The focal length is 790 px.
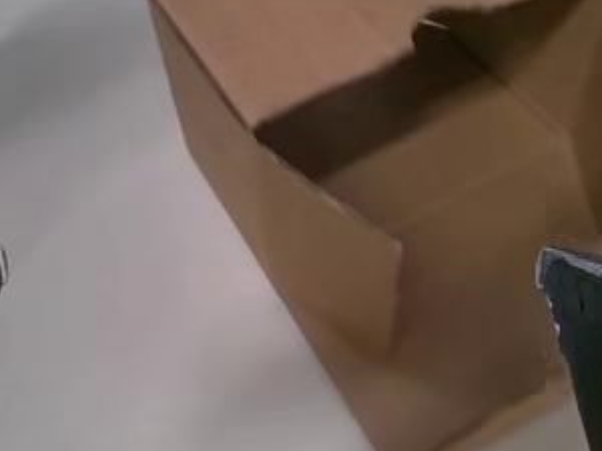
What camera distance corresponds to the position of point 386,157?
24.7cm

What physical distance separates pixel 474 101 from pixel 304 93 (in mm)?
95

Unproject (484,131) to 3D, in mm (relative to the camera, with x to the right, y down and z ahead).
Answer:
(56, -29, 247)

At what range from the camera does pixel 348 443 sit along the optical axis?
0.667ft

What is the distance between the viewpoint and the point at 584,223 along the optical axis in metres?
0.224

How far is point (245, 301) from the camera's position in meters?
0.232

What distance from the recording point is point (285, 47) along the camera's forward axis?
0.187 m

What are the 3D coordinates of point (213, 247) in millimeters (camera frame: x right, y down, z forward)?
(-27, 7, 243)

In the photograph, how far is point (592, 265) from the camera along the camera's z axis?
0.095 metres

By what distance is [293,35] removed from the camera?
0.189m

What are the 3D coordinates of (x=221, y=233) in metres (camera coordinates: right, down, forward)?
(-0.025, 0.003, 0.245)

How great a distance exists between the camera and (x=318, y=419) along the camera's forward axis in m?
0.209

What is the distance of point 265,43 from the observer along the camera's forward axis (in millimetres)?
188
